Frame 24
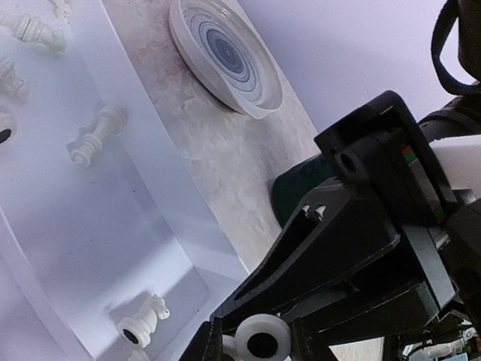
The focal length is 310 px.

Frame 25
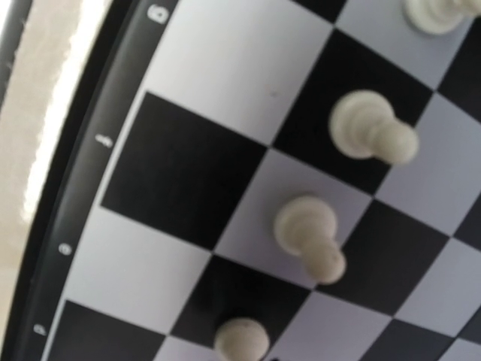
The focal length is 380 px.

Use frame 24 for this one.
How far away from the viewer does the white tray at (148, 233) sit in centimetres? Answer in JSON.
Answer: {"estimate_cm": 17.4}
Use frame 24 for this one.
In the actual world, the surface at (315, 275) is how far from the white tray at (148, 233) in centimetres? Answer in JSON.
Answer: {"estimate_cm": 11.2}
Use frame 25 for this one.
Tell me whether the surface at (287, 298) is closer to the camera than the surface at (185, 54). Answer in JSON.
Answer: {"estimate": false}
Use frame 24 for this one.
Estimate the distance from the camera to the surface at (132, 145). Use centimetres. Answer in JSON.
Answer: {"estimate_cm": 18.2}
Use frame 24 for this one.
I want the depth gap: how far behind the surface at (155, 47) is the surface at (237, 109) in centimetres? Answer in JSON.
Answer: {"estimate_cm": 5.4}
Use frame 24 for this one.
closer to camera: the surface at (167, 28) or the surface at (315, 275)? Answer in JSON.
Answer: {"estimate": "surface at (315, 275)"}
